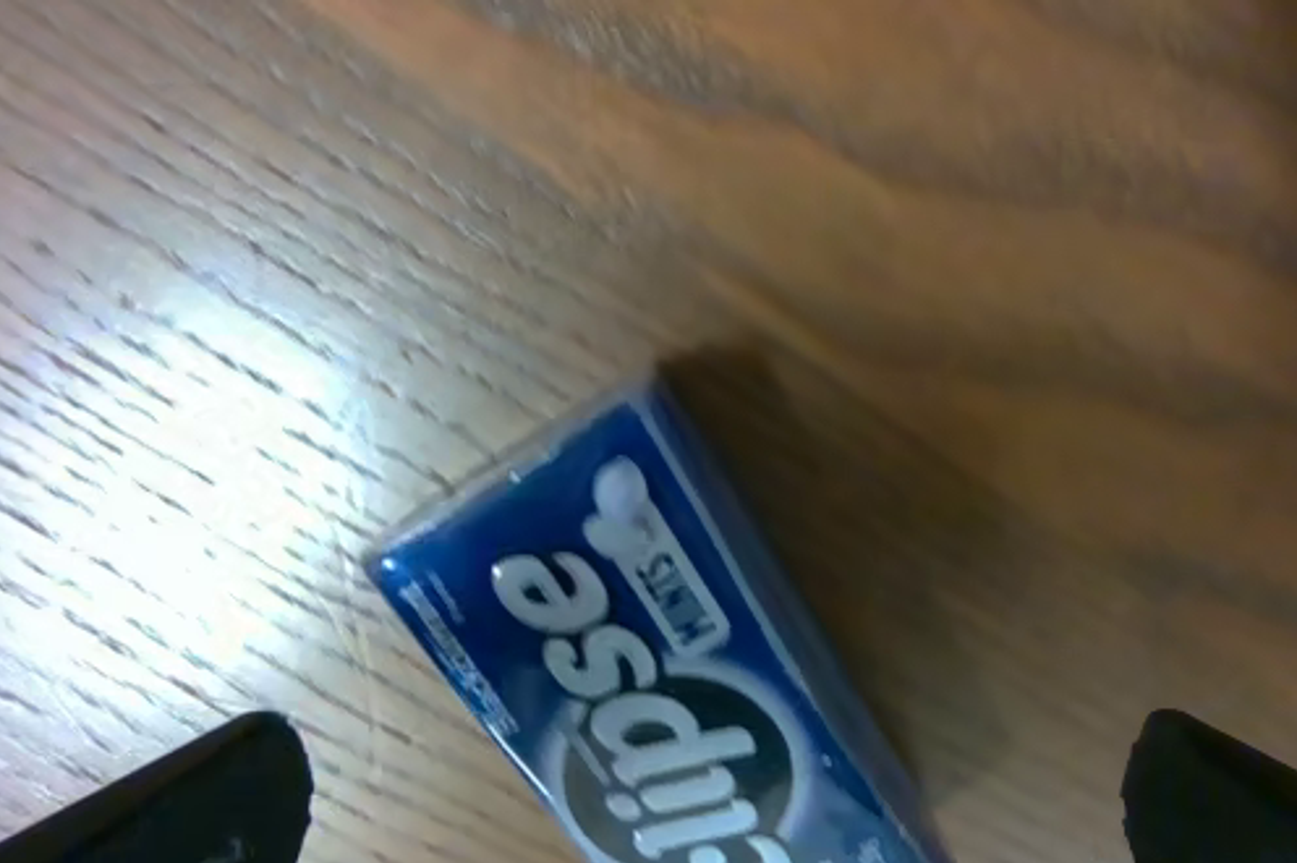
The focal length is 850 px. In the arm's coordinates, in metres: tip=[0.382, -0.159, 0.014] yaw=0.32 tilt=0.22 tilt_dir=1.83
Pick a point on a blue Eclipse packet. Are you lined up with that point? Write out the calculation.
Blue Eclipse packet: pixel (675, 707)
Where the gripper would land: (707, 768)
Offset right in the picture ≈ -0.004 m
Offset up in the picture ≈ 0.008 m
Picture right, in the arm's axes = (cos(yaw), sin(yaw)) = (cos(0.32), sin(0.32)) = (0.949, 0.315)
Picture up, in the arm's axes = (-sin(yaw), cos(yaw)) = (-0.315, 0.949)
Move = offset right × picture right + offset up × picture up = -0.004 × (0.949, 0.315) + 0.008 × (-0.315, 0.949) = (-0.006, 0.006) m
Goal = tip + move = (0.382, -0.159) + (-0.006, 0.006) = (0.376, -0.153) m
Distance to move = √((-0.006)² + 0.006²) = 0.008 m
Lined up (within 0.02 m)? 0.008 < 0.02, so yes
